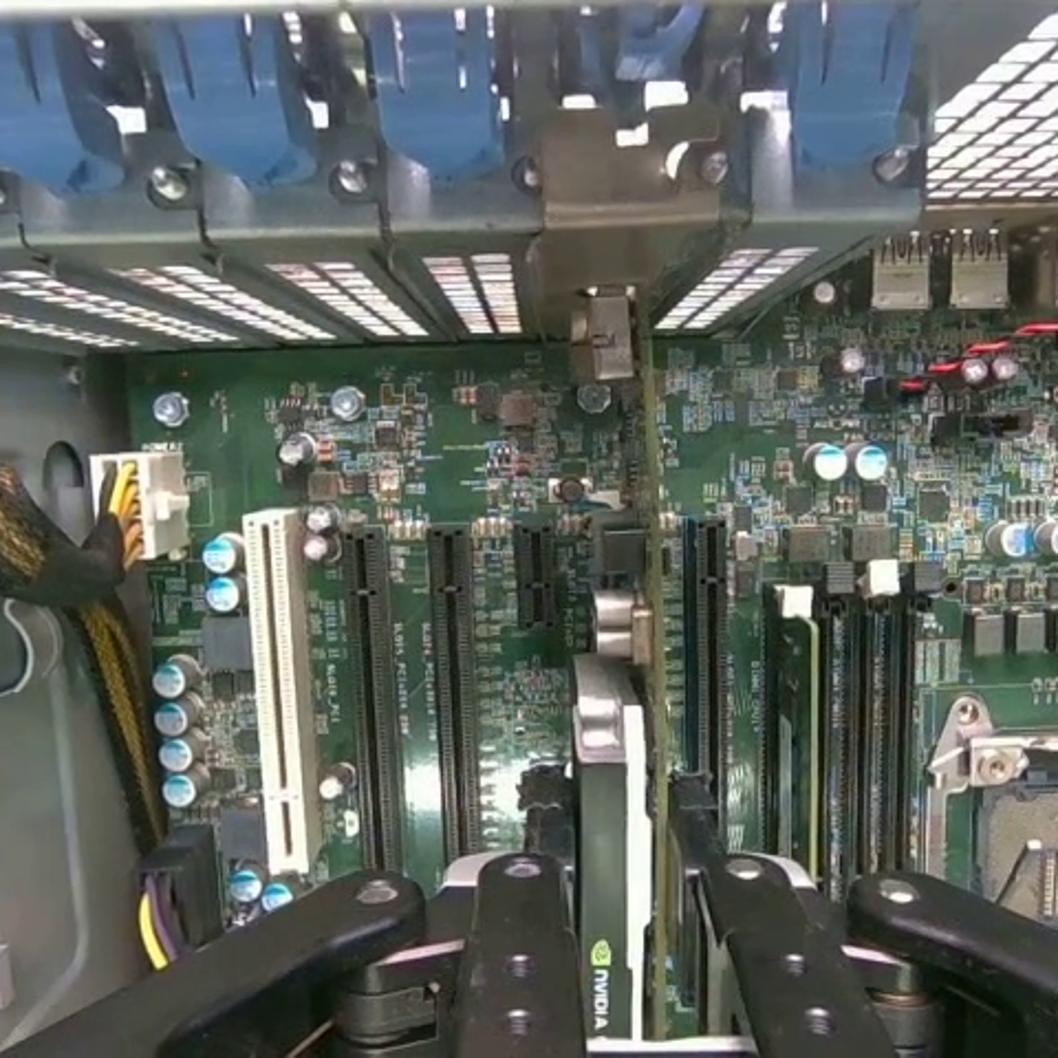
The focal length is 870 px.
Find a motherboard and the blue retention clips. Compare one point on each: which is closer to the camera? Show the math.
Motherboard: pixel (907, 508), depth ≈ 21.4 cm
Blue retention clips: pixel (225, 91), depth ≈ 8.2 cm
Compare the depths: 8.2 < 21.4
Closer: blue retention clips
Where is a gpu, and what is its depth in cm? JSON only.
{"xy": [609, 818], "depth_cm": 14.1}
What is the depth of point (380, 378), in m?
0.206
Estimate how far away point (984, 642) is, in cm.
21.2
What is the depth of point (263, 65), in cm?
8.3
